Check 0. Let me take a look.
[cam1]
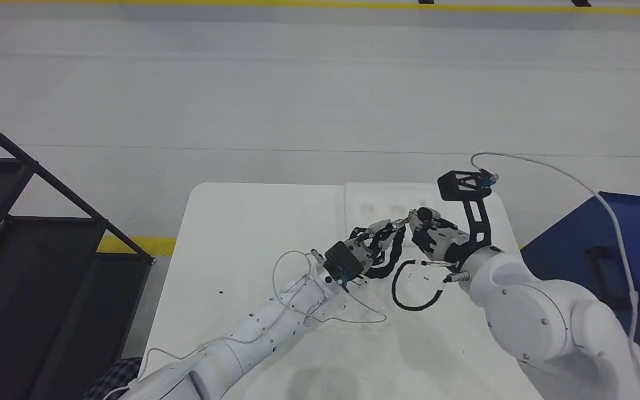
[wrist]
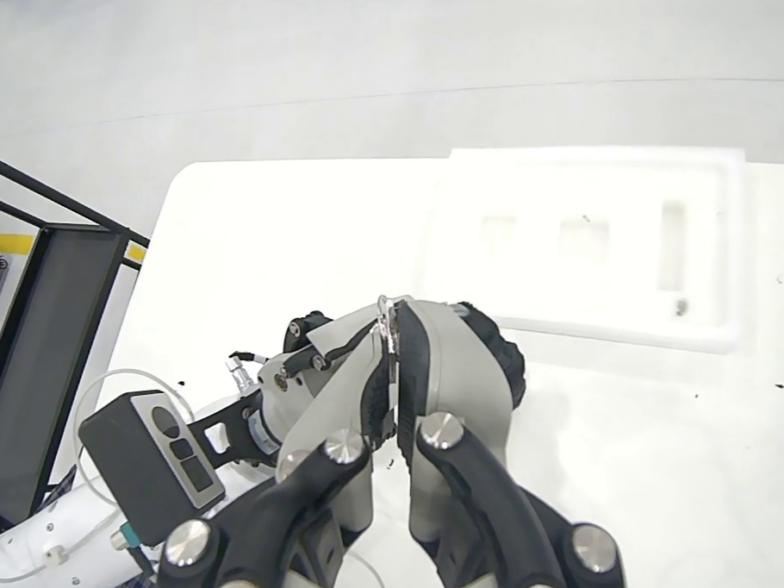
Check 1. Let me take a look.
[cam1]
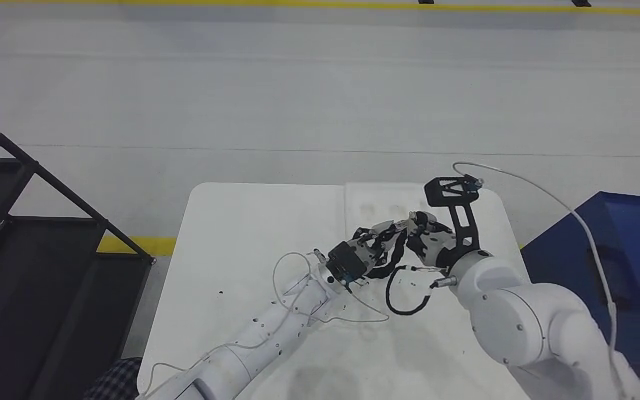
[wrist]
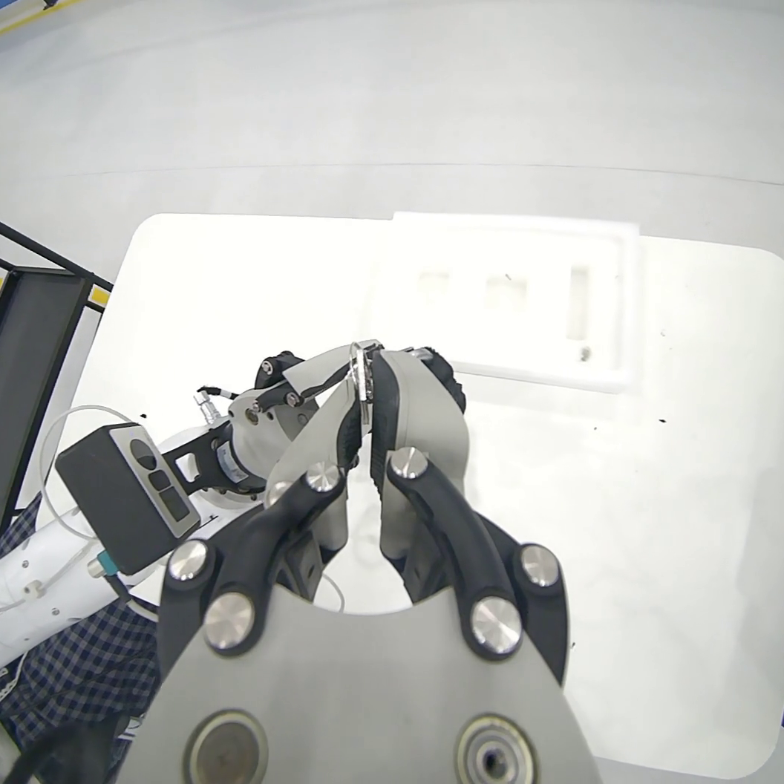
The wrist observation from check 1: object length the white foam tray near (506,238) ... 30.5 centimeters.
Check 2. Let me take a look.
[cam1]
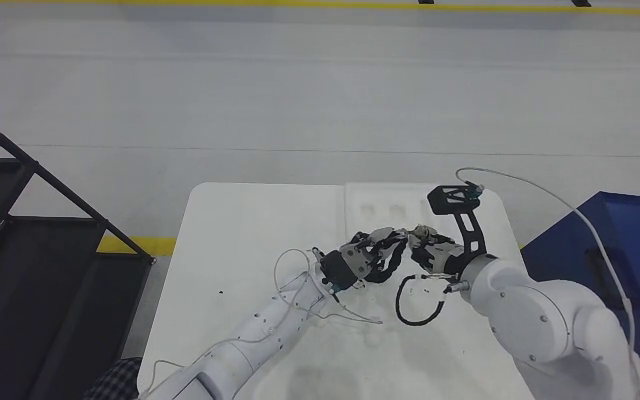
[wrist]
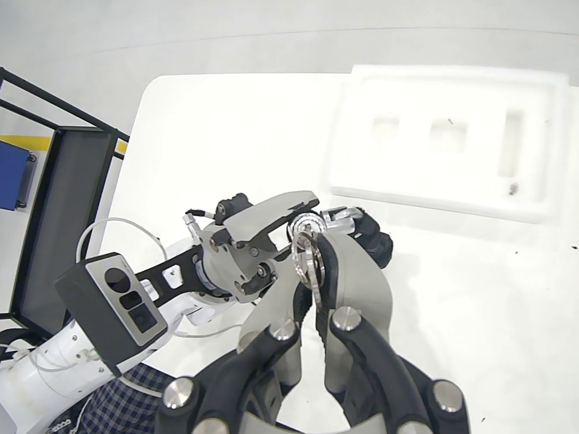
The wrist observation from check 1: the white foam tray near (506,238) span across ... 21.0 centimeters.
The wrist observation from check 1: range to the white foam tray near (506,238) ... 45.1 centimeters.
